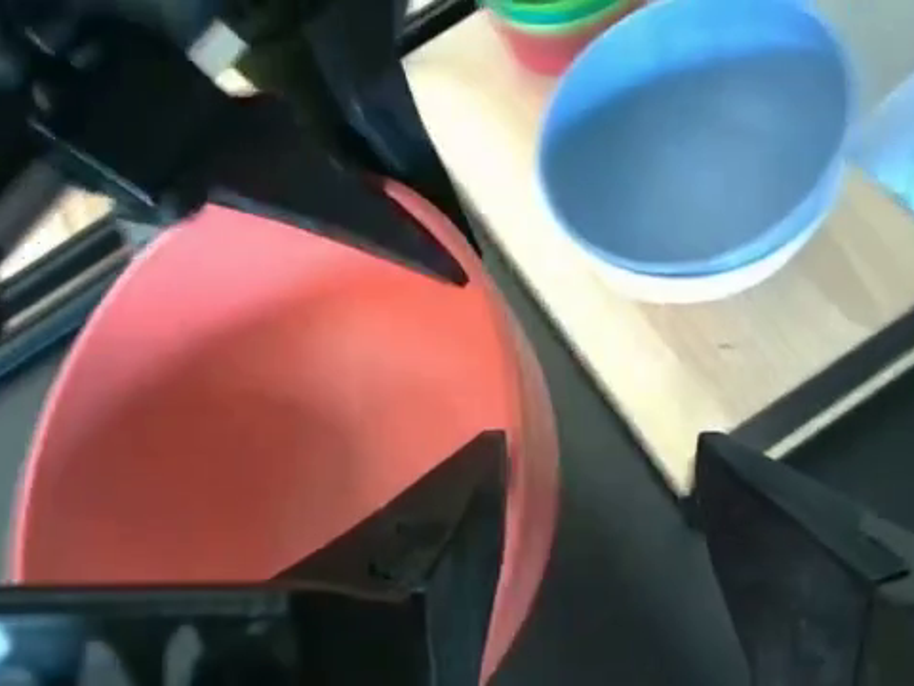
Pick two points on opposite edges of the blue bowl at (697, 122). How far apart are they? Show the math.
Physical span: about 14.2 cm
Edges: (541, 140), (844, 140)
Apparent span = 844 - 541 = 303 px
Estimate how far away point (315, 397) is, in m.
0.211
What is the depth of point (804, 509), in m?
0.074
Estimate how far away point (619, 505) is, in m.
0.356
